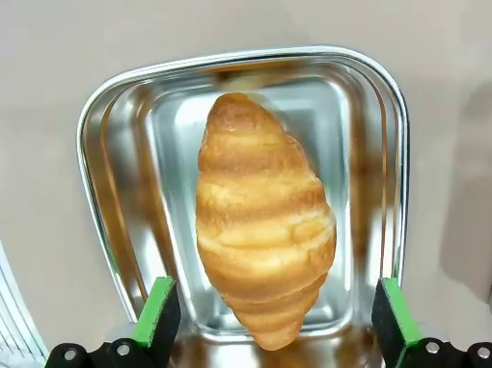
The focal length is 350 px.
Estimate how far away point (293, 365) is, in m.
0.196
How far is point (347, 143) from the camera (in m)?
0.174
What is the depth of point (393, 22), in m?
0.157
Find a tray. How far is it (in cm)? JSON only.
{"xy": [331, 94], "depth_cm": 16.5}
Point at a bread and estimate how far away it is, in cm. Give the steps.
Pixel: (265, 220)
Opposite edges: (197, 221), (334, 221)
Apparent size = 334 - 197 = 137 px
Physical size ≈ 6.2 cm
Distance = focal length * physical size / apparent size = 350 * 6.2 / 137 = 15.8 cm
